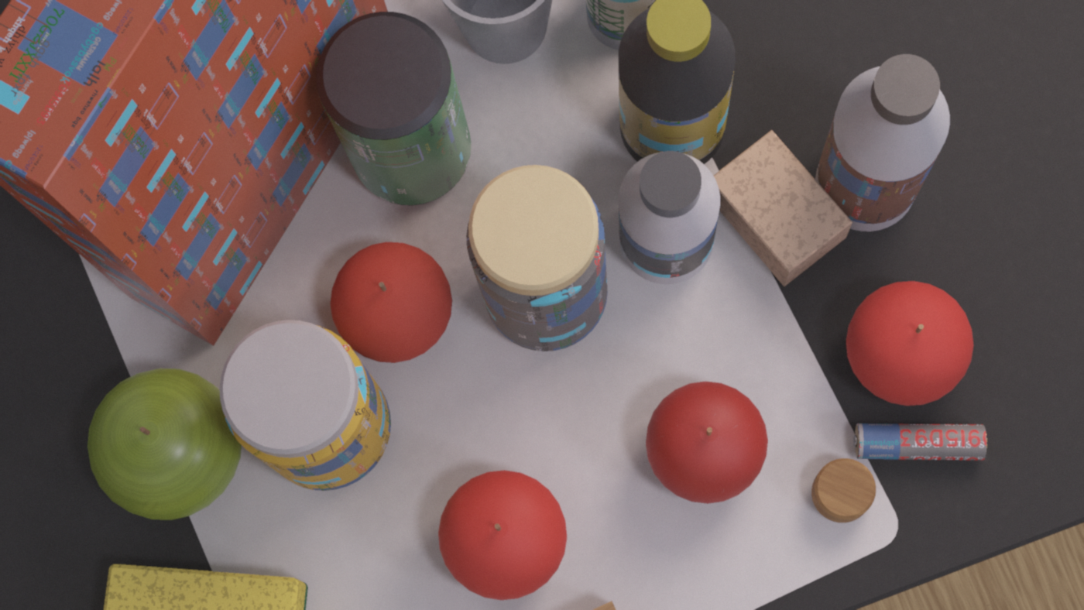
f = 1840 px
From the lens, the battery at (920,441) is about 94 centimeters away.
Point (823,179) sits 97 centimeters from the camera.
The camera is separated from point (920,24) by 101 centimeters.
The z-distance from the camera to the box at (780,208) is 96 centimeters.
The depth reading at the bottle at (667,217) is 90 centimeters.
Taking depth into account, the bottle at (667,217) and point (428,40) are 14 centimeters apart.
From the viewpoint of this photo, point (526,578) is 91 centimeters away.
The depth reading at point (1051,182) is 99 centimeters.
